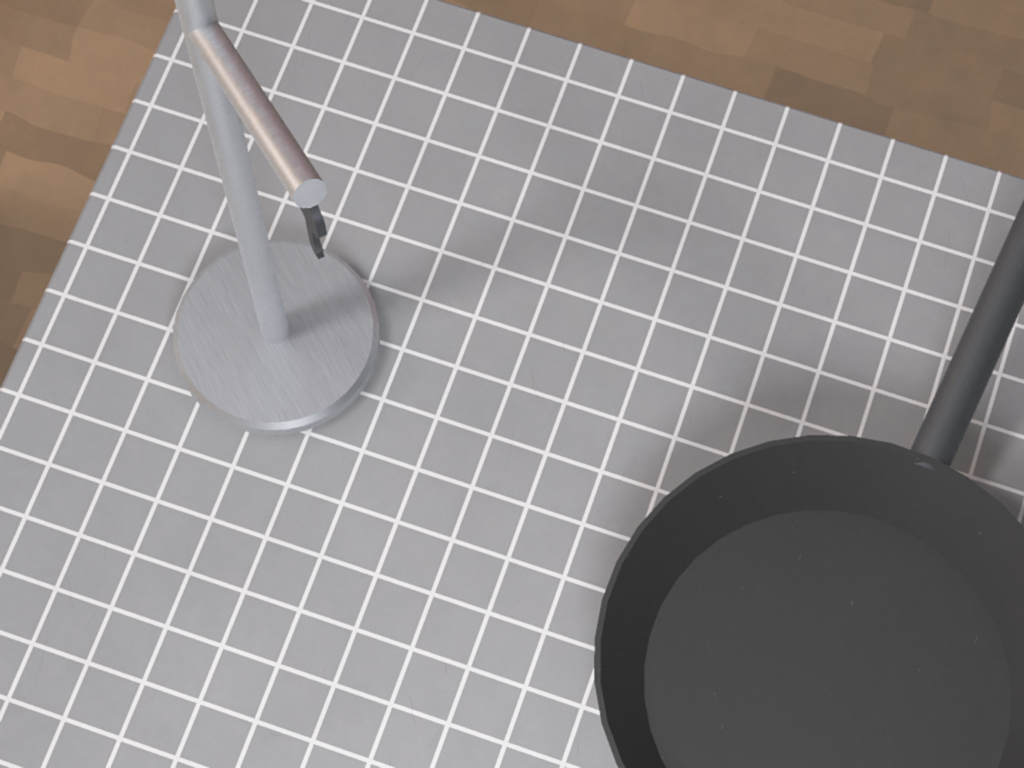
(1) Let me know the depth of the spot at (68,540). No need to be exact. Write numbers in words.
Solution: One hundred eighteen centimetres
(2) How far are the spot at (370,534) and the spot at (90,574) from each other? No need to be exact. Write numbers in words.
Solution: Fifteen centimetres
(3) How far off is the spot at (987,694) from the spot at (122,338)? No need to be exact. Write numbers in words.
Solution: Forty-nine centimetres
(4) What distance separates the spot at (217,273) from the spot at (980,718)? No need to be exact. Write numbers in words.
Solution: Forty-six centimetres
